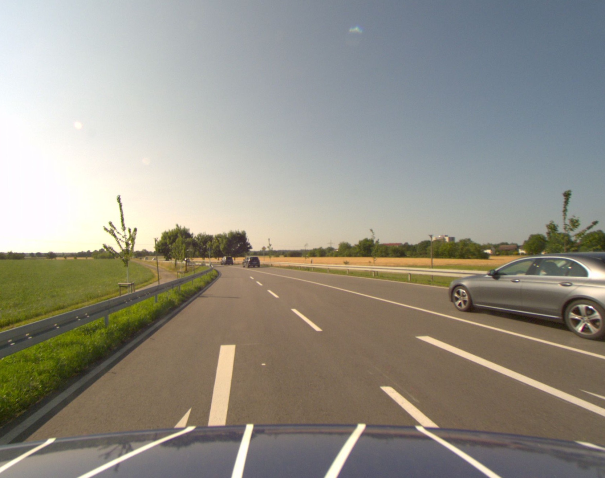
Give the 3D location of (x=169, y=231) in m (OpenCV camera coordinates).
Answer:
(-31.62, -1.92, 73.32)

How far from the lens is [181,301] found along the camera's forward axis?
11878 millimetres

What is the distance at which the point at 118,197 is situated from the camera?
14.3 metres

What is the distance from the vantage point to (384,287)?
16842 mm

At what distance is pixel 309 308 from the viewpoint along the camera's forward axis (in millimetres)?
10606

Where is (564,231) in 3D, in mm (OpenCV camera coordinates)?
(10691, -239, 15930)

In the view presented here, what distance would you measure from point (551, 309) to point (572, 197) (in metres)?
11.4

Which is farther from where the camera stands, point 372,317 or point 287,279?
point 287,279

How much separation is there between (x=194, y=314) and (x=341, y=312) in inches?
174

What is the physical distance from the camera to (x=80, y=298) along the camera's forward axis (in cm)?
2460

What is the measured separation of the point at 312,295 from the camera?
14278mm

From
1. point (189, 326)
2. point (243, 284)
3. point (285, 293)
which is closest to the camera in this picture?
point (189, 326)

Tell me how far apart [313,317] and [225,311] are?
2.89 meters

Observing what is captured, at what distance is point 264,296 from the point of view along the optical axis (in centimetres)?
1411

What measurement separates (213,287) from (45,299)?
1718 cm

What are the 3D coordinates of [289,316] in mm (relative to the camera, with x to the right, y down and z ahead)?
(-444, 2198, 9338)

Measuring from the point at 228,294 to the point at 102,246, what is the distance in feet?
20.5

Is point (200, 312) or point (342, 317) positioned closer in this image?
point (342, 317)

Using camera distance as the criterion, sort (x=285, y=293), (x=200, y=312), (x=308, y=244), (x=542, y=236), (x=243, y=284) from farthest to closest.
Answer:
(x=308, y=244), (x=243, y=284), (x=542, y=236), (x=285, y=293), (x=200, y=312)

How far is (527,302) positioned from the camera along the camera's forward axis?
7.21 metres

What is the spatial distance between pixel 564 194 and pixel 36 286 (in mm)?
43527

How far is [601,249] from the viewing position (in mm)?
15266

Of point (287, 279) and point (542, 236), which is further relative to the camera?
point (287, 279)
